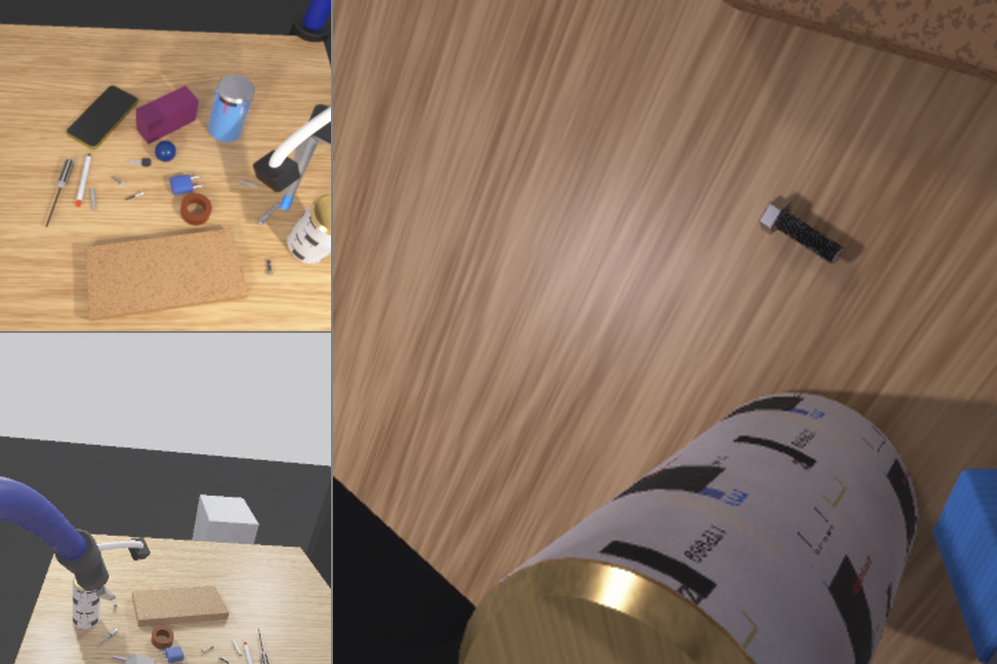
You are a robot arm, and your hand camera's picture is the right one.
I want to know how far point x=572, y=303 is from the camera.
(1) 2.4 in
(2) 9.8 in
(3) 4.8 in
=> 2
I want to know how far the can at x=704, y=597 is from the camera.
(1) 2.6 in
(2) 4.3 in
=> 2
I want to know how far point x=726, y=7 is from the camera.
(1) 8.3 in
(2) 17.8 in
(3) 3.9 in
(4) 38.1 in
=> 1
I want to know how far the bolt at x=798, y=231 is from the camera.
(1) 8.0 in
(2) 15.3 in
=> 1
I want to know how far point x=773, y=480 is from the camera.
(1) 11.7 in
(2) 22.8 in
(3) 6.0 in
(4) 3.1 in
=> 3
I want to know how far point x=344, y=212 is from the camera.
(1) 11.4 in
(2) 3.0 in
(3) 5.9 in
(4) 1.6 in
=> 1
